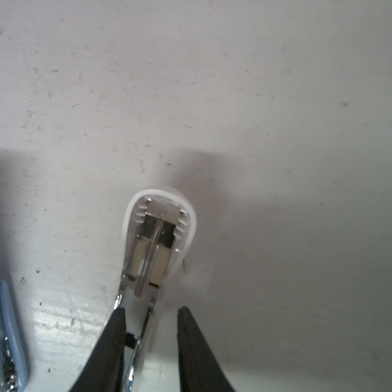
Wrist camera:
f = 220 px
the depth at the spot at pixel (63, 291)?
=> around 10.9 centimetres
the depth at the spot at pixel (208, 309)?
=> around 12.3 centimetres
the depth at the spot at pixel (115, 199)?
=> around 11.7 centimetres
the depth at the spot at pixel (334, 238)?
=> around 13.7 centimetres
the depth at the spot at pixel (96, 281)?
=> around 11.3 centimetres
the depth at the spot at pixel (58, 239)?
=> around 11.0 centimetres
